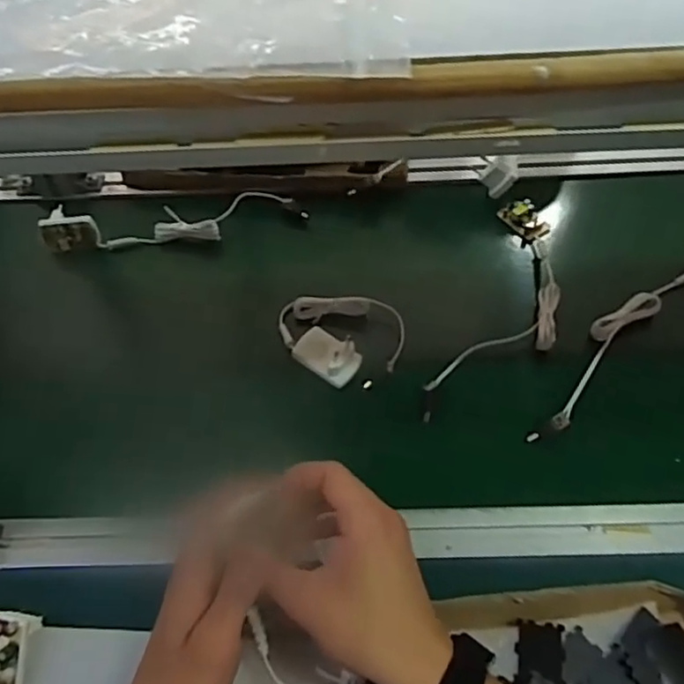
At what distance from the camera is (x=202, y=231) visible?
73.0 cm

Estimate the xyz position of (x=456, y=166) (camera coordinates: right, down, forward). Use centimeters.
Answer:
(13.3, -20.5, 76.4)

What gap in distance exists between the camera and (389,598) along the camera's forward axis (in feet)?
1.23

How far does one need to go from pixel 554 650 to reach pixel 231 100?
0.43 m

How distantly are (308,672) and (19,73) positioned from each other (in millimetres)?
416

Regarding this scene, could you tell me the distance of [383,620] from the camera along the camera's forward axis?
0.37 meters

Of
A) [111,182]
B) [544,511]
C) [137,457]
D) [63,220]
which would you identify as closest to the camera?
[544,511]

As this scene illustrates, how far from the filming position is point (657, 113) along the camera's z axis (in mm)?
250

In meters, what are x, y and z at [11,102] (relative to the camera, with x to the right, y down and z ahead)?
(-0.120, -0.086, 0.237)

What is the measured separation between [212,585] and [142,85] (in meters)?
0.28

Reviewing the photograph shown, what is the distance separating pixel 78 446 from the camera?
1.02m

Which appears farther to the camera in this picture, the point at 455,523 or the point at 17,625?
the point at 455,523

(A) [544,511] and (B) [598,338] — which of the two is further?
(B) [598,338]

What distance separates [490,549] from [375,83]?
404mm

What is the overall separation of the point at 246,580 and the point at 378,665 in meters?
0.09

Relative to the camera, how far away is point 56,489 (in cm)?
100.0

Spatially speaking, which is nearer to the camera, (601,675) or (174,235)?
(601,675)

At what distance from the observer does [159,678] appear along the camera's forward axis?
37.3 cm

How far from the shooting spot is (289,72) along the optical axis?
8.87 inches

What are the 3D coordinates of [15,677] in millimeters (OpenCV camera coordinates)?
(-232, 239, 467)

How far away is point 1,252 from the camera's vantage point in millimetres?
1172

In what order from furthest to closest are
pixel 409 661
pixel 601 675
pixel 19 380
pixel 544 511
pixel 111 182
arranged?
pixel 19 380 → pixel 111 182 → pixel 544 511 → pixel 601 675 → pixel 409 661

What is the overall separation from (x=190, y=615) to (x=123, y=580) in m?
0.20
